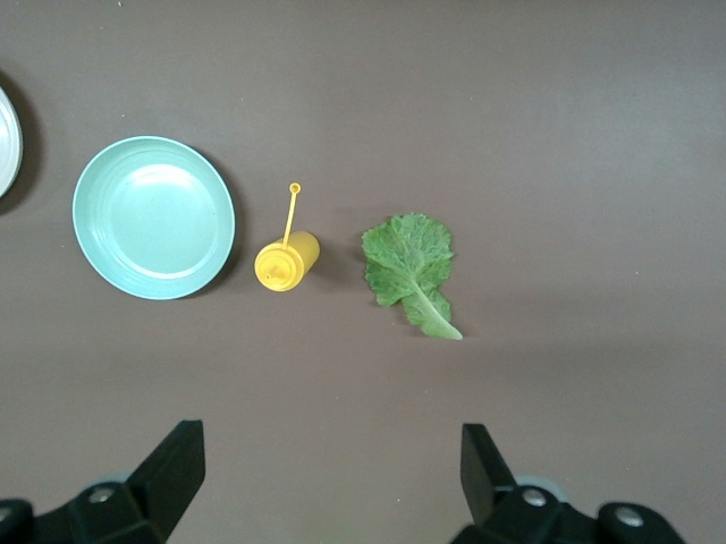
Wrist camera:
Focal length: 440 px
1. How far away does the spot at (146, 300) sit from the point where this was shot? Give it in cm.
58 centimeters
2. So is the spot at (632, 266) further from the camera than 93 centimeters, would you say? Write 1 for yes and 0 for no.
0
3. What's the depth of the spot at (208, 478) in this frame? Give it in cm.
62 centimeters
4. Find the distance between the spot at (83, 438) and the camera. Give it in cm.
61 centimeters
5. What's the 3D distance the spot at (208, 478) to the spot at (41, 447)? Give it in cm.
24 centimeters
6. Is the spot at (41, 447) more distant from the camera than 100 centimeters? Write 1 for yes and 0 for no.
0
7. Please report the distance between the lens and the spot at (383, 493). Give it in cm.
62 centimeters
